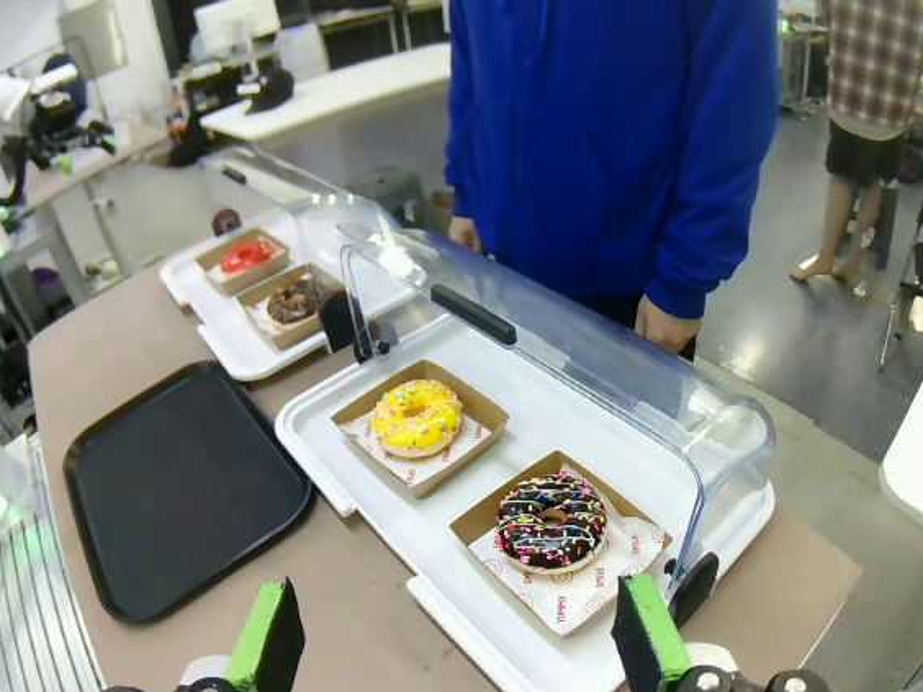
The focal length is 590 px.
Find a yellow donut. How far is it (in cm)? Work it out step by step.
Position in the image: (416, 417)
Opposite edges: (372, 418), (460, 418)
Apparent span = 460 - 372 = 88 px
Real span ≈ 9.2 cm
Depth = focal length * real span / apparent span = 590 * 9.2 / 88 = 61.7 cm
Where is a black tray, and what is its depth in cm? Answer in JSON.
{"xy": [184, 481], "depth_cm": 59.8}
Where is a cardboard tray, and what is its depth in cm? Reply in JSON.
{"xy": [478, 404], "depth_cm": 60.1}
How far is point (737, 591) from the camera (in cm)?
45.8
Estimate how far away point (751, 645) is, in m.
0.421
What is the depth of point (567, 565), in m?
0.458
